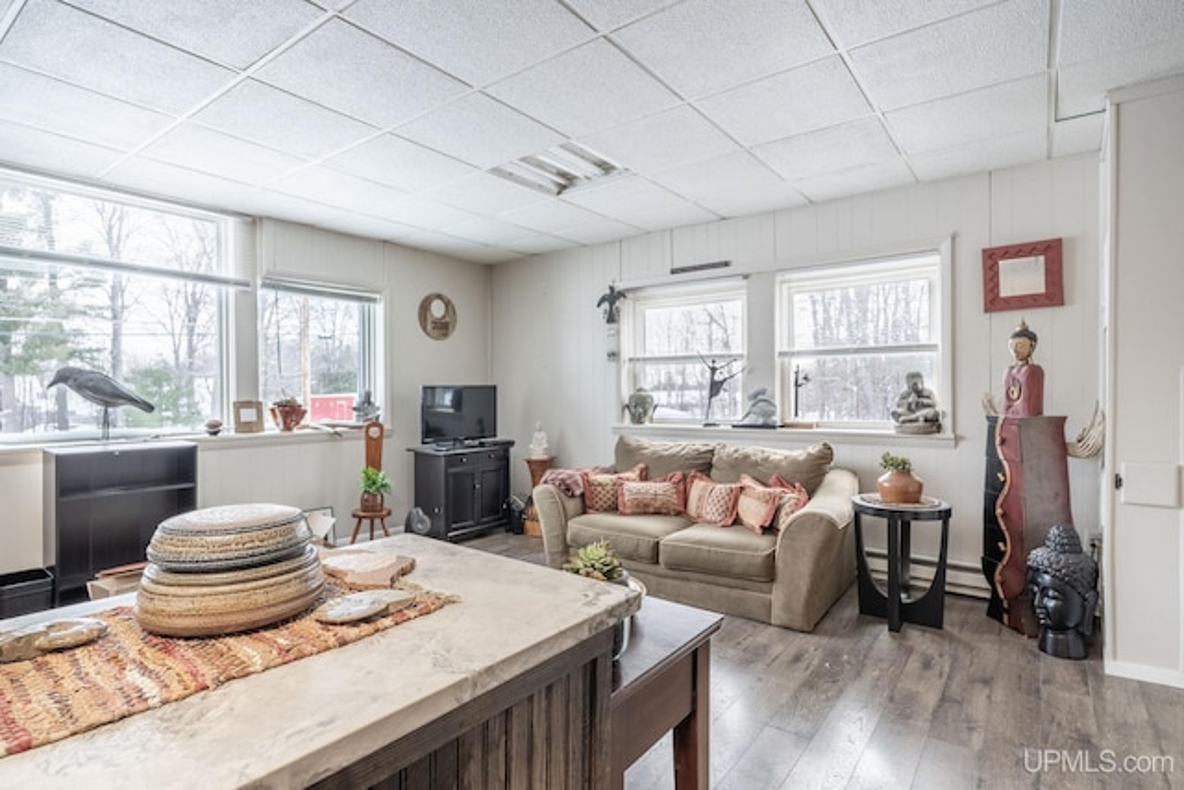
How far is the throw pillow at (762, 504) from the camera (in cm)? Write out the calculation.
Edge pixels: (771, 486), (754, 532)
Physical span ≈ 28.4 cm
Span in the image = √((771 − 754)² + (532 − 486)²) = 49 px
Focal length ≈ 610 px
Distance from the camera = focal length × physical span / span in the image = 610 × 28.4 / 49 = 353.6 cm
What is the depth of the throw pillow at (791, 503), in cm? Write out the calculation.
Edge pixels: (778, 475), (779, 531)
Physical span ≈ 32.1 cm
Span in the image = √((779 − 778)² + (531 − 475)²) = 56 px
Distance from the camera = focal length × physical span / span in the image = 610 × 32.1 / 56 = 349.7 cm
